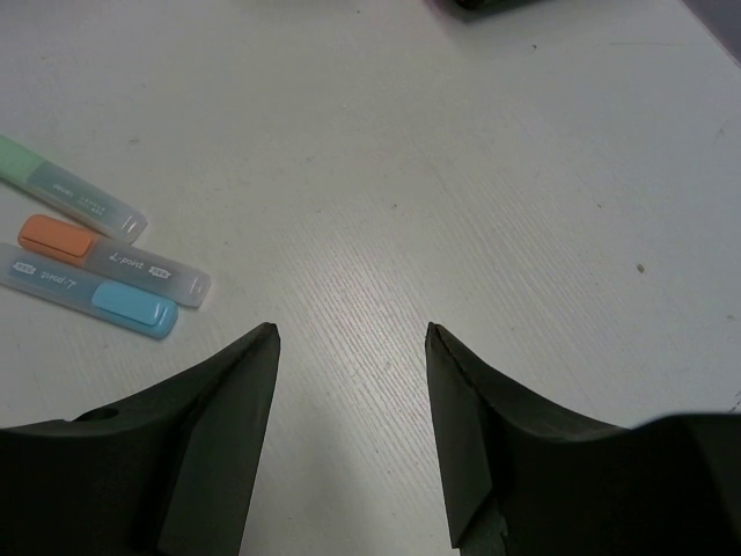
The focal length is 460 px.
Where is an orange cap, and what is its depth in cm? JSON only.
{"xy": [52, 238], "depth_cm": 27.3}
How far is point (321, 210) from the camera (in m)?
0.315
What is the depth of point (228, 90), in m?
0.337
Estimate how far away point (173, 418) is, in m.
0.074
